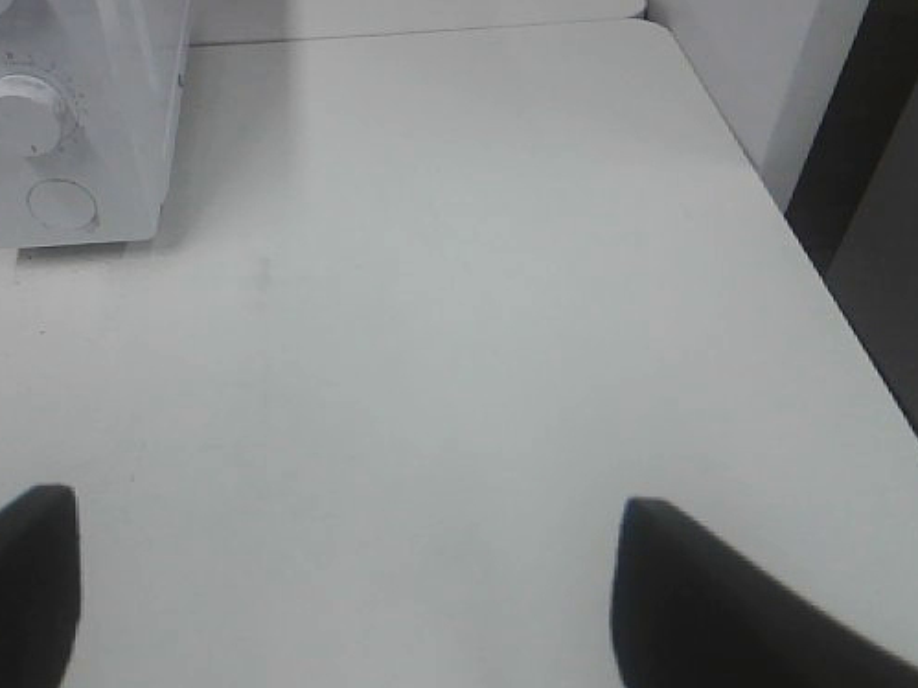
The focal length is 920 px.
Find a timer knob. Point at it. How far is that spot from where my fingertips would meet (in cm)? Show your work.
Where the fingertips would meet: pixel (357, 554), depth ~ 12.0 cm
Timer knob: pixel (26, 114), depth ~ 43.6 cm
Ahead = object depth - fingertip depth = 43.6 - 12.0 = 31.6 cm
Right of the fingertips ~ -15.5 cm
Down from the fingertips ~ -12.6 cm
Straight-line distance = sqrt(ahead**2 + right**2 + down**2) = sqrt(31.6**2 + (-15.5)**2 + (-12.6)**2) = 37.4 cm
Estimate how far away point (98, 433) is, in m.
0.445
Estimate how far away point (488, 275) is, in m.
0.511
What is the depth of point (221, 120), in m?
0.621
